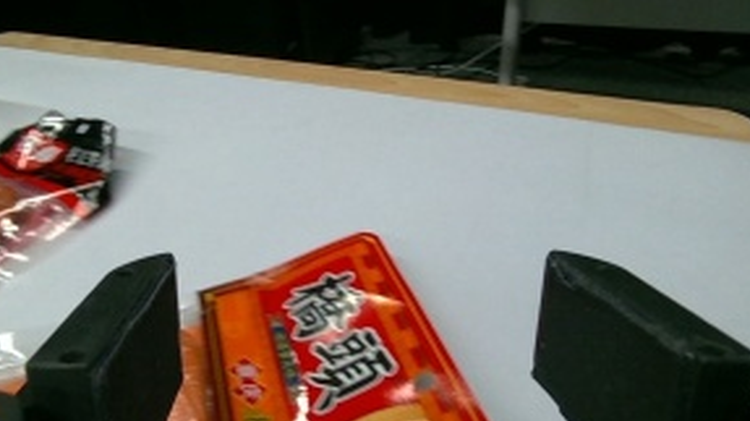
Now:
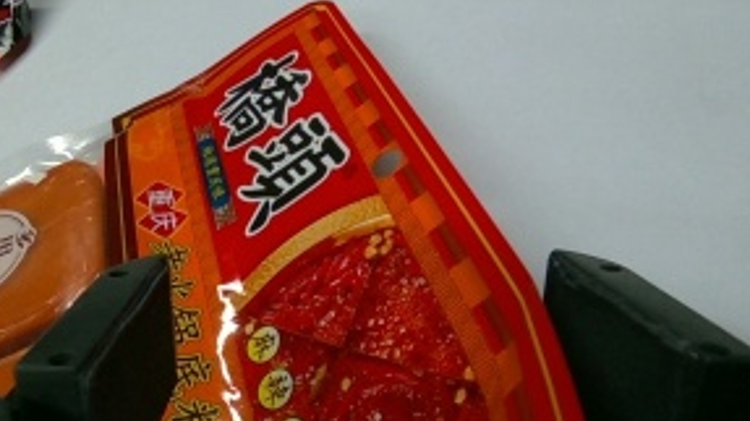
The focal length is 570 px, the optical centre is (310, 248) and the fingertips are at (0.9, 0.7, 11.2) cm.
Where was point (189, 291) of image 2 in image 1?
out of view
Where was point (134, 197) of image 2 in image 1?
[227, 368]
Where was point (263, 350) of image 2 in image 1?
out of view
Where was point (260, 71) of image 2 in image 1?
[322, 281]
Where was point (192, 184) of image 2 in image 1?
[269, 363]
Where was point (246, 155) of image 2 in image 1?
[312, 347]
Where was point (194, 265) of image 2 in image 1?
out of view
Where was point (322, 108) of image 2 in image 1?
[374, 325]
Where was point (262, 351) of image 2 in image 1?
out of view
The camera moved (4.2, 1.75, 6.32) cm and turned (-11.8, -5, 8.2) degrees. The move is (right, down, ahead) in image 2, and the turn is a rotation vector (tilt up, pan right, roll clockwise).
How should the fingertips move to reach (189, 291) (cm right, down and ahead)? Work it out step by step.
In image 1: out of view, so can't triangulate
Depth by eye ≈ 14.2 cm
Right of the camera = (x − centre x) × depth ÷ focal length = (189 − 310) × 14.2 ÷ 570 = -3.0 cm
Down from the camera = (y − centre y) × depth ÷ focal length = (291 − 248) × 14.2 ÷ 570 = 1.1 cm
Offset = (right, down, depth) − fingertips = (-3.0, 1.1, 14.2) − (0.9, 0.7, 11.2) = (-3.9, 0.4, 3.0) cm
Would closing now pinch that exact spot? no
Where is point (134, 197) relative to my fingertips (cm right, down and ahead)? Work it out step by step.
In image 1: (227, 368)
Lens distortion: small
With the camera's turn undone = (227, 368) rotated by (11.8, 5, -8.2) degrees = (288, 255)
Parallax in x = 288 − 134 = 154 px
Pixels from centre = 288 − 310 = -22 px
Depth = (focal length × move right − pixels from centre × move ahead) ÷ parallax = (570 × 4.2 − (-22) × 6.32) ÷ 154 = (2394 − (-139.04)) ÷ 154 = 2533.04 ÷ 154 = 16.4 cm
Right of the camera = (x − centre x) × depth ÷ focal length = (134 − 310) × 16.4 ÷ 570 = -5.1 cm
Down from the camera = (y − centre y) × depth ÷ focal length = (197 − 248) × 16.4 ÷ 570 = -1.5 cm
Offset = (right, down, depth) − fingertips = (-5.1, -1.5, 16.4) − (0.9, 0.7, 11.2) = (-6.0, -2.2, 5.2) cm
Would closing now pinch that exact spot? no
